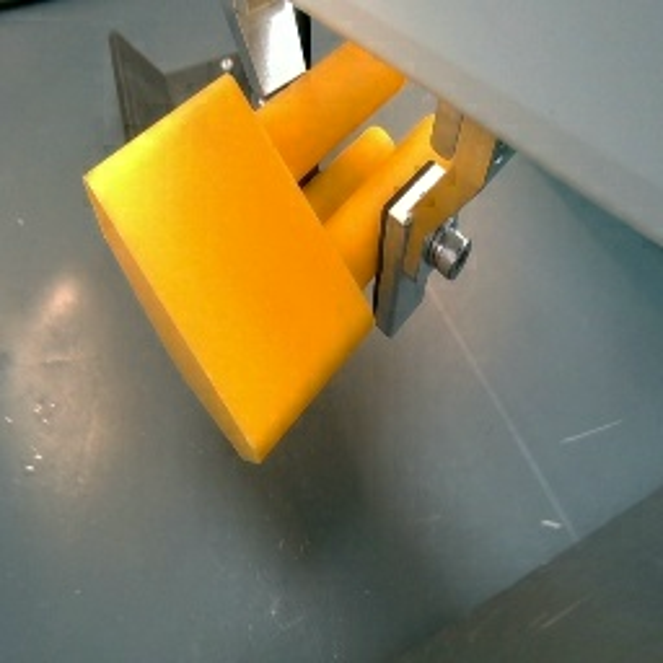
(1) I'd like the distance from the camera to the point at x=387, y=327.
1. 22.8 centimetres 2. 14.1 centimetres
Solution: 2.
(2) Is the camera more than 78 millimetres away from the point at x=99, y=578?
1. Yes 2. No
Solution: 1.
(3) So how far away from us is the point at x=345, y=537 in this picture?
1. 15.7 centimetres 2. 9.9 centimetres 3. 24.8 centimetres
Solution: 1.
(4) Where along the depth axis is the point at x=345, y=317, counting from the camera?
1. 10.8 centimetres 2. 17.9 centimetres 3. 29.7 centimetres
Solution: 1.
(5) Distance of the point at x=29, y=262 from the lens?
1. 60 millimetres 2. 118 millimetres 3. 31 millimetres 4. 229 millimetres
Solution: 4.
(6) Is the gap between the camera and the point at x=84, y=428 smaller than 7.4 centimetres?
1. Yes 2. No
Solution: 2.
